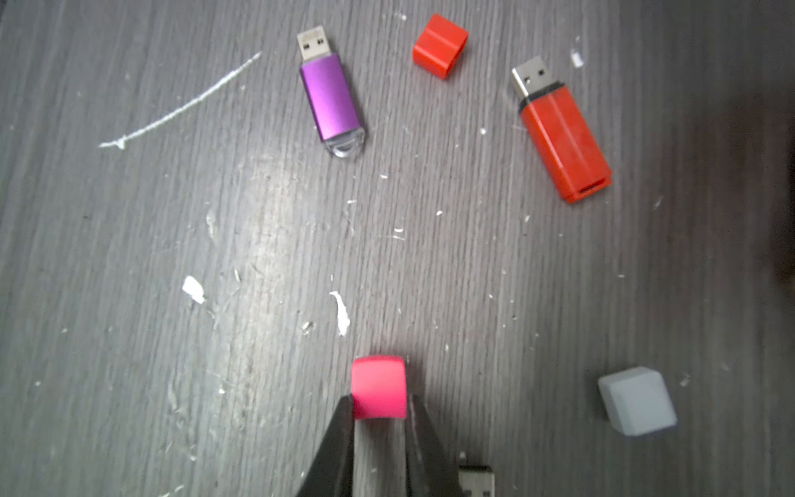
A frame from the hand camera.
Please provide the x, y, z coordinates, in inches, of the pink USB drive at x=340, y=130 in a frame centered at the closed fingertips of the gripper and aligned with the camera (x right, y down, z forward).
-0.7, -3.7, 0.5
